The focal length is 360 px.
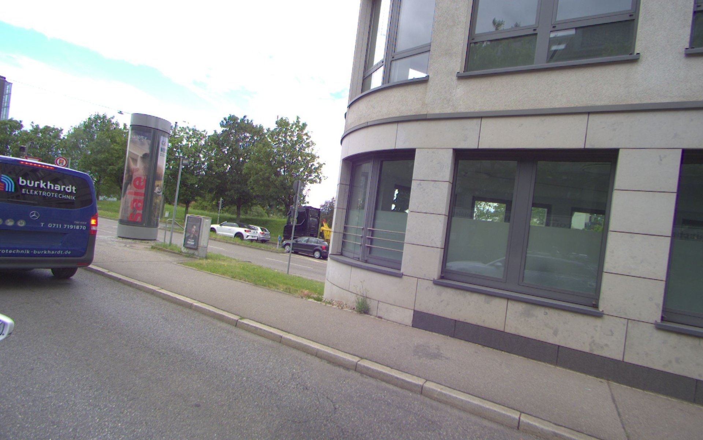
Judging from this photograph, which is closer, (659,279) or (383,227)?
(659,279)

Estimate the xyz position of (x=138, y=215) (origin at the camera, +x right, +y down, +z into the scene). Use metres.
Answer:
(-8.52, -0.56, 14.33)

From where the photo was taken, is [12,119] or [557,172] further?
[12,119]

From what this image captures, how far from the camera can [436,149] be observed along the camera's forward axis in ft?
18.8

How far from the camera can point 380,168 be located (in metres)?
6.69

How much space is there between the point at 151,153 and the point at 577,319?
15.1 meters

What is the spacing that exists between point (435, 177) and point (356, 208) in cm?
251

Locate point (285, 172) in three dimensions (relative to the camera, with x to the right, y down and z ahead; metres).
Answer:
(-6.50, -5.25, 34.43)

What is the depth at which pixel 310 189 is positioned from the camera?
1421 inches

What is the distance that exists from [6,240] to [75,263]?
3.20 ft

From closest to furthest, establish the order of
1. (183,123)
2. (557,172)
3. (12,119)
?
(557,172), (183,123), (12,119)

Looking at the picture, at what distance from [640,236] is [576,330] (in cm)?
134

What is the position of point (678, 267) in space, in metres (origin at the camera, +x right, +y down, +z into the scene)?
(3.92, 0.43, 4.35)

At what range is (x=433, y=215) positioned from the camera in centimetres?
569

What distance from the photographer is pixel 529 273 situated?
5.18m

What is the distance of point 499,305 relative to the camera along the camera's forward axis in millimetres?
5121

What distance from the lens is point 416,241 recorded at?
5.80 metres

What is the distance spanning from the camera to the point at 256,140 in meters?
42.4

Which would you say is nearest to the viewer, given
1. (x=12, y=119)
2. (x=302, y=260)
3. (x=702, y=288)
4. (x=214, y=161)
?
(x=702, y=288)

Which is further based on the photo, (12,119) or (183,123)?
(12,119)

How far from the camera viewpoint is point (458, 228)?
224 inches

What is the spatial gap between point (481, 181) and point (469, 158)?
372 centimetres

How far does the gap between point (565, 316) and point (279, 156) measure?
30.1 meters
